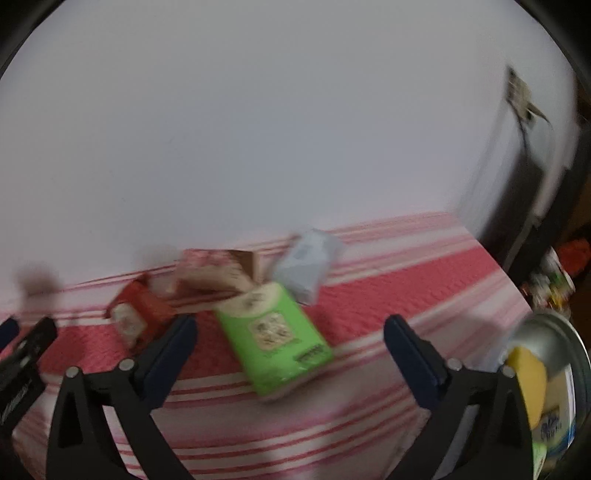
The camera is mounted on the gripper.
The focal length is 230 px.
Q1. Is the pale blue-white pack near (308, 266) more distant from the camera than 30 cm?
A1. no

Q2. Find out if the pink-brown packet near (215, 273) is farther than 10 cm from the camera
A2. yes

Q3. Estimate depth: the red packet near (136, 309). Give it in centimeters. Digits only.
A3. 12.4

Q4. Find the distance between pixel (295, 427) and the camera. Give it in centimeters. Digits only.
A4. 8.8

